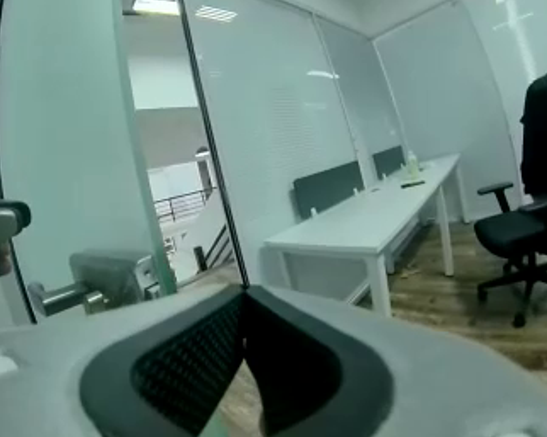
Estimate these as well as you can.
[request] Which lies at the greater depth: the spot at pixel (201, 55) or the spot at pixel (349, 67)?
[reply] The spot at pixel (349, 67)
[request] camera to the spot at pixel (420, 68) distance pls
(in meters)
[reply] Approx. 2.22 m
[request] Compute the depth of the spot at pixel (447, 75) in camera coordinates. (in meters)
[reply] Approx. 2.07 m
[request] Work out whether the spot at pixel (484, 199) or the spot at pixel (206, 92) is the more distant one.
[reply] The spot at pixel (484, 199)
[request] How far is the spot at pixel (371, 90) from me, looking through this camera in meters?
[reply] Approx. 2.20 m
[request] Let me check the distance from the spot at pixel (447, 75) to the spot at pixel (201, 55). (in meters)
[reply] Approx. 2.45 m
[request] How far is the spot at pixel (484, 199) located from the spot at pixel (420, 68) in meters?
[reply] Approx. 1.50 m
